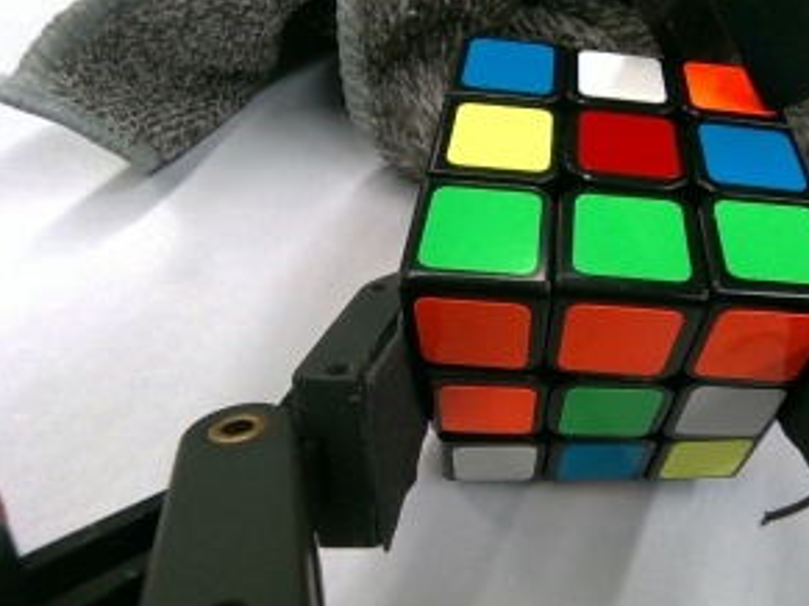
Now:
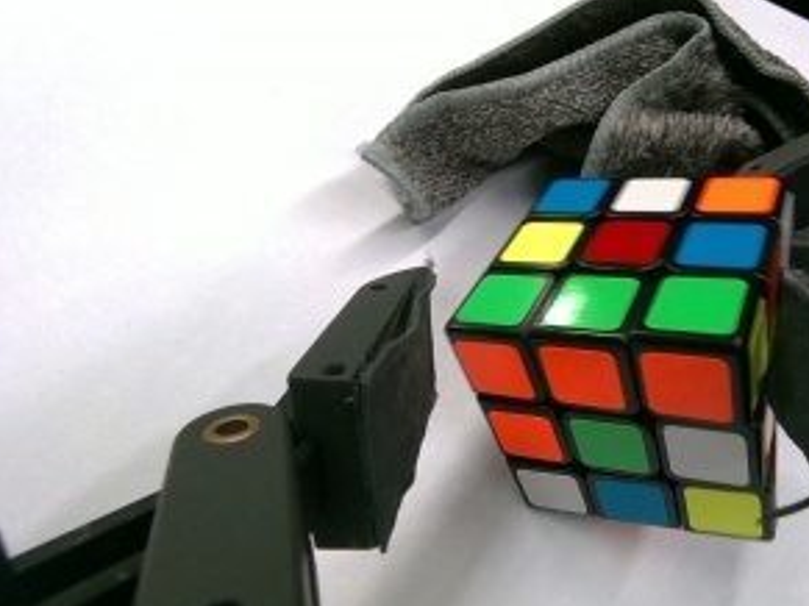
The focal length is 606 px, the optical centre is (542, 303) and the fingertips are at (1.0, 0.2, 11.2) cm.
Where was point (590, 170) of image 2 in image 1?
[350, 52]
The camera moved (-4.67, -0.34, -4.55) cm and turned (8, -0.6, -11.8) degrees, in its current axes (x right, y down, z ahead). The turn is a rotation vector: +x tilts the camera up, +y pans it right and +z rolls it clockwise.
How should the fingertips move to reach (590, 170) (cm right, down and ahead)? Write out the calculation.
Match in image 1: (350, 52)
Lens distortion: small
With the camera's turn undone = (350, 52) rotated by (-8, 0.6, 11.8) degrees = (410, 115)
Parallax in x = 410 - 590 = -180 px
Pixels from centre = 410 - 542 = -132 px
Depth = (focal length * move right - pixels from centre * move ahead) / parallax = (606 * (-4.67) - (-132) * (-4.55)) / (-180) = (-2830.02 - 600.6) / (-180) = -3430.62 / (-180) = 19.1 cm
Right of the camera = (x - centre x) * depth / focal length = (590 - 542) * 19.1 / 606 = 1.5 cm
Down from the camera = (y - centre y) * depth / focal length = (170 - 303) * 19.1 / 606 = -4.2 cm
Offset = (right, down, depth) - fingertips = (1.5, -4.2, 19.1) - (1.0, 0.2, 11.2) = (0.5, -4.4, 7.9) cm
Between the fingers? no
